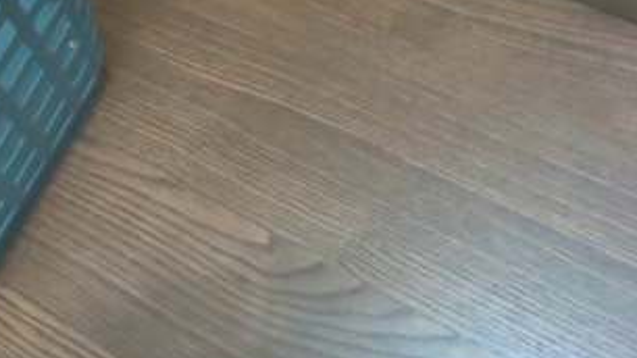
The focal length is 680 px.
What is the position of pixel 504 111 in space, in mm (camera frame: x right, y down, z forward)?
(126, -46, 495)

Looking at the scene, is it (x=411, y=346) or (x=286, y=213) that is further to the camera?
(x=286, y=213)

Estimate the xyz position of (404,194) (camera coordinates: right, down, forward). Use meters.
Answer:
(0.056, 0.011, 0.473)

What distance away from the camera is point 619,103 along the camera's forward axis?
0.499m

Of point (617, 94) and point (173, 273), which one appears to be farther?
point (617, 94)

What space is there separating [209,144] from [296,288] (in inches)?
4.77

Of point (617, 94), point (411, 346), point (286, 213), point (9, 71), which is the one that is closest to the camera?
point (9, 71)

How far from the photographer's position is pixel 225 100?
19.52 inches

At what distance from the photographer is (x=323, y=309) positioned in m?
0.446

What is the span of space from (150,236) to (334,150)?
14.1cm

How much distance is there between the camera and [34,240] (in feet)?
1.498

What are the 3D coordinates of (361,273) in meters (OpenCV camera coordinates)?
(0.026, 0.063, 0.455)

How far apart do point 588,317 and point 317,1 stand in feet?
0.946

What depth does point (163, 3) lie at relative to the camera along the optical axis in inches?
20.67

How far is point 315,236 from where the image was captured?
0.462 m

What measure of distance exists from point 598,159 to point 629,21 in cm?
11.1

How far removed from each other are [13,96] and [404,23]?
291 millimetres

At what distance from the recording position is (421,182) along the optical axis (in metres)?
0.477

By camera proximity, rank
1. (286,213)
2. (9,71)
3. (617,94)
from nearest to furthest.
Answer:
1. (9,71)
2. (286,213)
3. (617,94)

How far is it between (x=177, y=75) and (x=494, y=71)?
8.98 inches

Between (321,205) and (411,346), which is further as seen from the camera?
(321,205)

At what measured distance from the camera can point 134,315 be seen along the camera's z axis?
44.1cm

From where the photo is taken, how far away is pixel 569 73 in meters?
0.506
